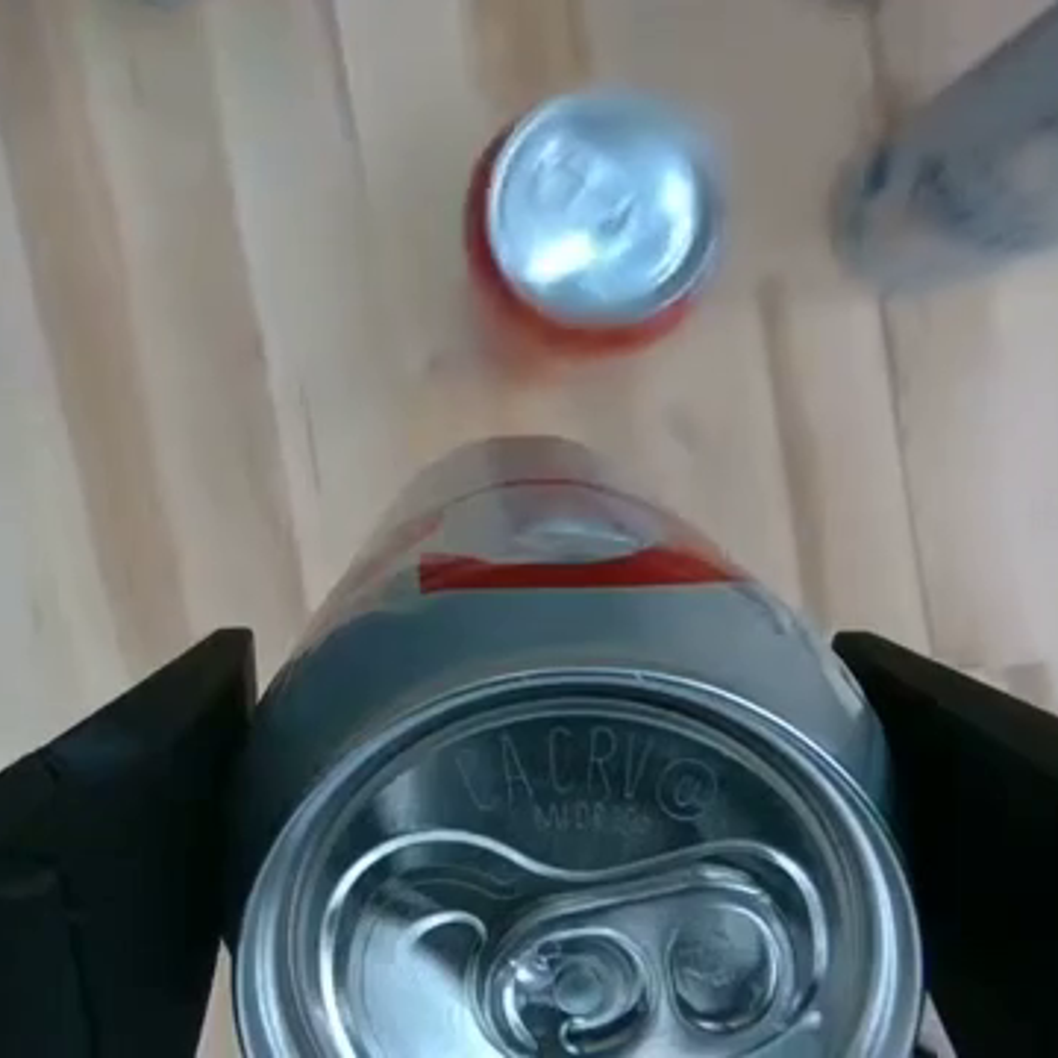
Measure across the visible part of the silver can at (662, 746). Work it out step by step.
Real span ≈ 5.5 cm
Opposite edges: (248, 746), (886, 746)
Apparent span = 886 − 248 = 638 px
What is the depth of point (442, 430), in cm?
34.5
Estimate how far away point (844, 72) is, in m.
0.341
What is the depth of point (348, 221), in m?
0.341
